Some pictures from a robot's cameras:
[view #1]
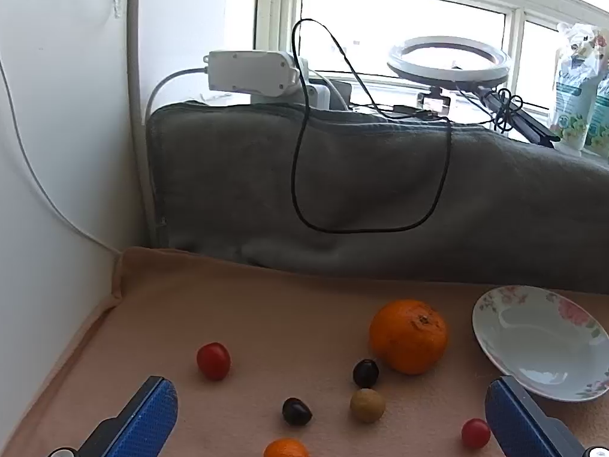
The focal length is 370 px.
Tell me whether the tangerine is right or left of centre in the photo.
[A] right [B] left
A
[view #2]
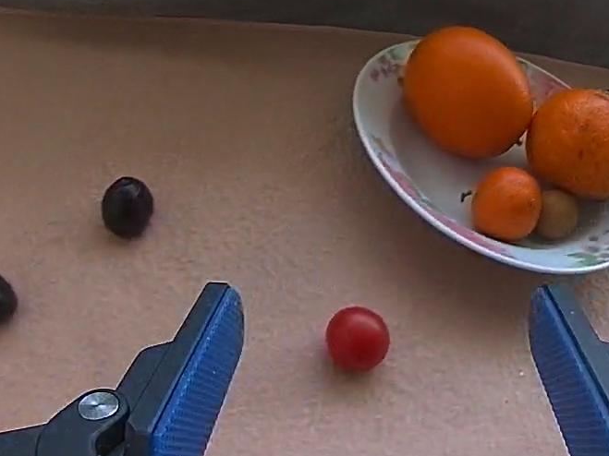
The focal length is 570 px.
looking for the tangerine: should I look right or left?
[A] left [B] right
B
